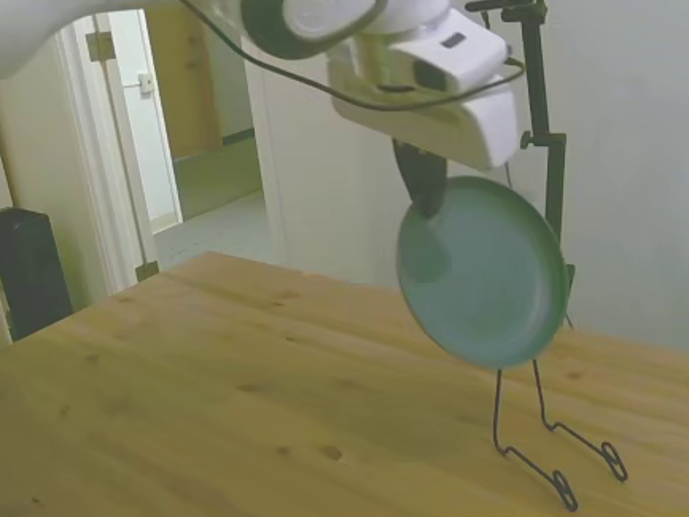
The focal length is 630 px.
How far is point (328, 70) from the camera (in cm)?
61.9
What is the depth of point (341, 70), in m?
0.602
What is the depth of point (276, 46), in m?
0.452
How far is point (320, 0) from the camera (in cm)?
43.5
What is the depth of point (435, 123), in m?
0.537
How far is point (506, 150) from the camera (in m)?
0.516
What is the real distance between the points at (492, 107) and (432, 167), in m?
0.115
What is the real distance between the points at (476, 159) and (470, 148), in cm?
1.1
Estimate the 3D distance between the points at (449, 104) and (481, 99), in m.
0.033
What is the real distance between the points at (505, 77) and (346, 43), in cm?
16.2
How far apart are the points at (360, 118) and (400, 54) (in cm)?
13.3
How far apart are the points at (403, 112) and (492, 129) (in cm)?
9.2
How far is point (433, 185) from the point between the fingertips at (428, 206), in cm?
4.0
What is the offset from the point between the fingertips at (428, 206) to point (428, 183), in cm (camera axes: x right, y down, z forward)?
-0.9, -2.3, -4.1
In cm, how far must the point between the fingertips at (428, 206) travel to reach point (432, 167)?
6.5
